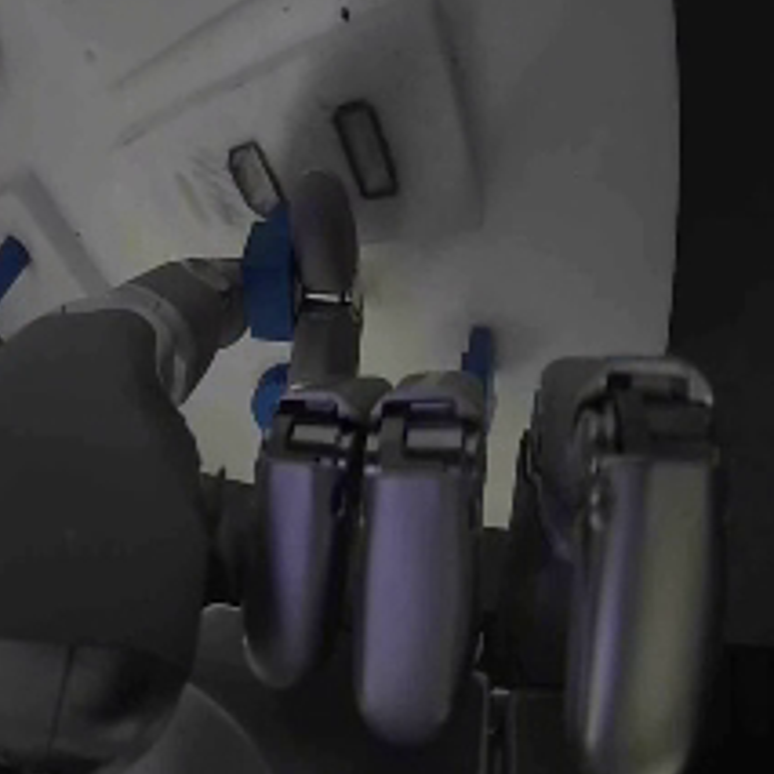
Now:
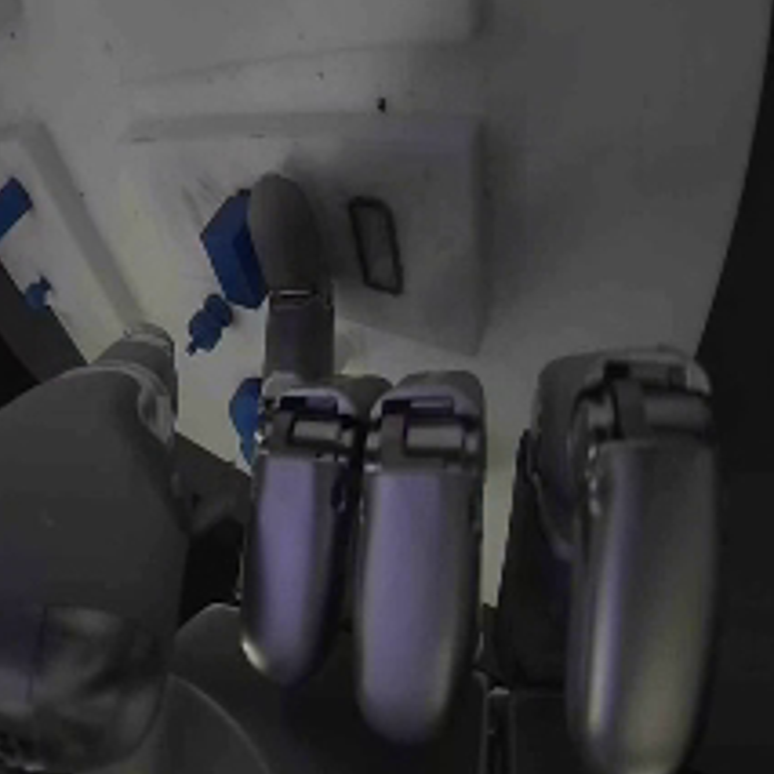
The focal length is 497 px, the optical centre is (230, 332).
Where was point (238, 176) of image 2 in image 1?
[227, 133]
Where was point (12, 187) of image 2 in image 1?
[8, 245]
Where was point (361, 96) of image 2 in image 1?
[326, 14]
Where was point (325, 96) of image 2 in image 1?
[294, 28]
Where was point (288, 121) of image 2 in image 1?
[265, 63]
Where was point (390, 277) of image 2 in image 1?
[385, 180]
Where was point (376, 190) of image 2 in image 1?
[354, 92]
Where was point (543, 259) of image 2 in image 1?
[519, 108]
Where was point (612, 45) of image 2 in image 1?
out of view
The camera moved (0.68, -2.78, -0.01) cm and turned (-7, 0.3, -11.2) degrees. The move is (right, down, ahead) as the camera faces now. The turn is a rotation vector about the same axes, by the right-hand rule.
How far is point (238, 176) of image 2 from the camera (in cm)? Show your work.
Match in image 1: (227, 133)
Lens distortion: too large to triangulate
Estimated depth ≈ 13.4 cm
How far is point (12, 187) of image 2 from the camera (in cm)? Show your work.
Match in image 1: (8, 245)
Lens distortion: too large to triangulate
Estimated depth ≈ 22.4 cm
